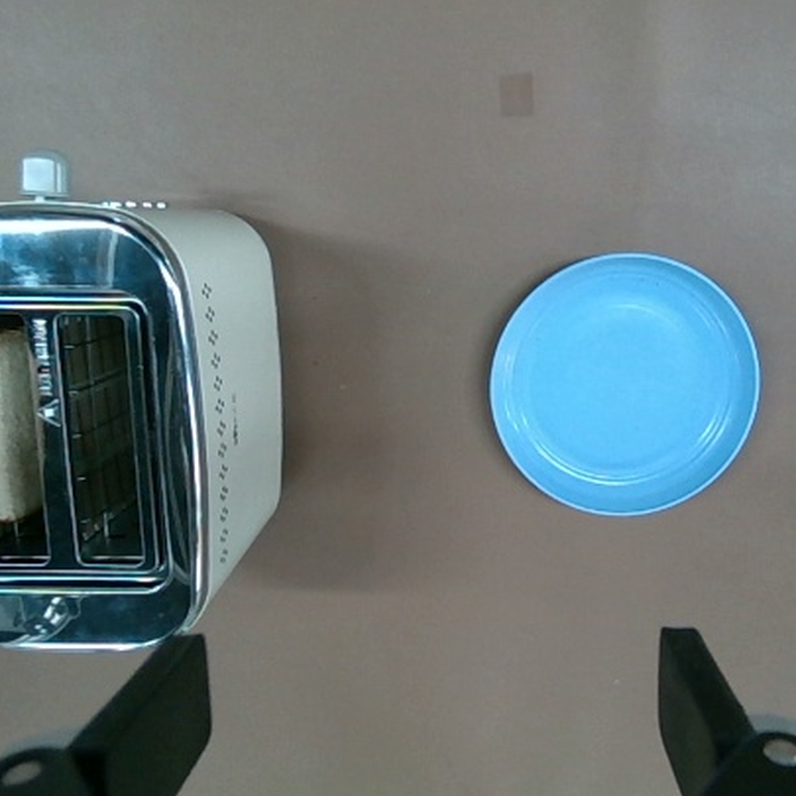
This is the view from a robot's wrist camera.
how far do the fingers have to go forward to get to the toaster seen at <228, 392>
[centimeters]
28.8 cm.

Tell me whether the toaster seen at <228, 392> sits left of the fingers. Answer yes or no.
Yes.

